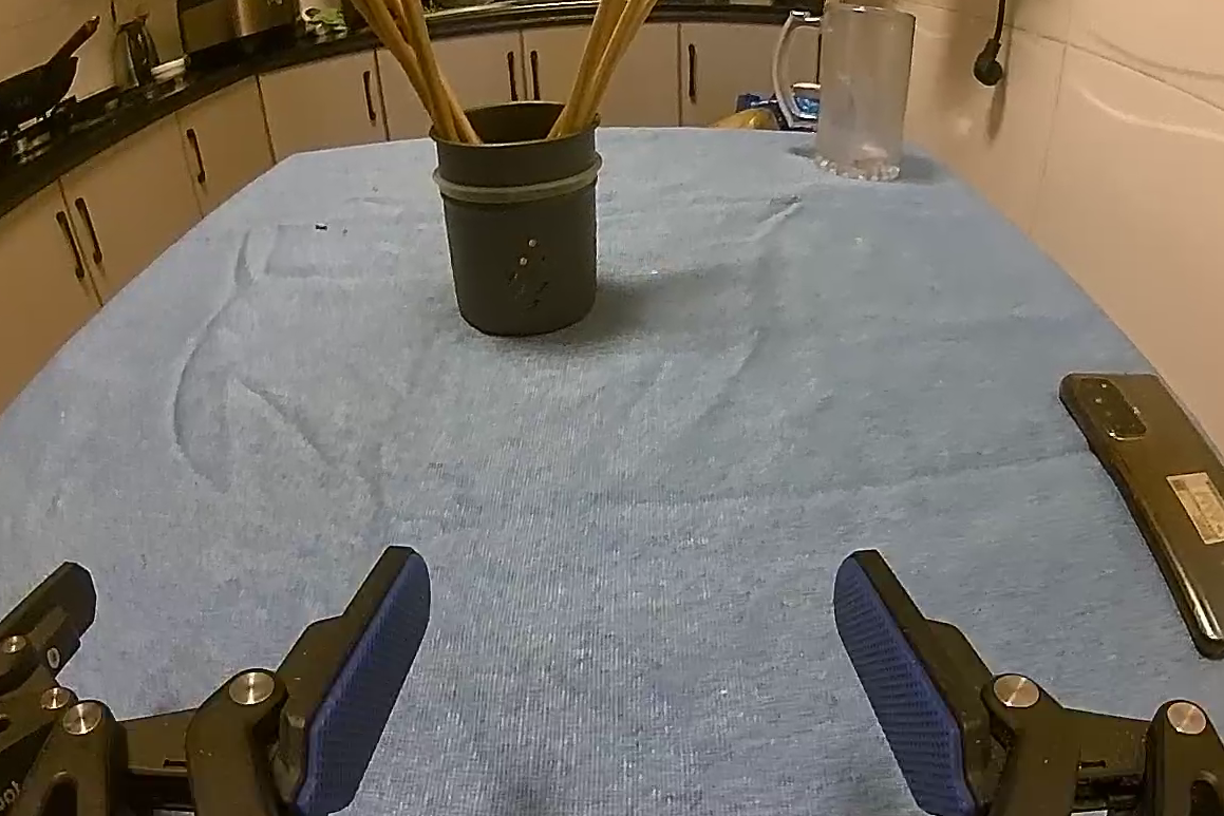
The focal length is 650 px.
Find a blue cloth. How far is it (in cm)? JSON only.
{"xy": [634, 780], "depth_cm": 14.8}
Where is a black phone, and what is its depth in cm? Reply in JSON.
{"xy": [1168, 447], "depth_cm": 22.5}
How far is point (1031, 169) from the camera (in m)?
0.590
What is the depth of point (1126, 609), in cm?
17.3
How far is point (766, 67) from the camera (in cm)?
138.8
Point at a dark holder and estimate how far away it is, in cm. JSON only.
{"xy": [516, 194], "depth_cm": 27.3}
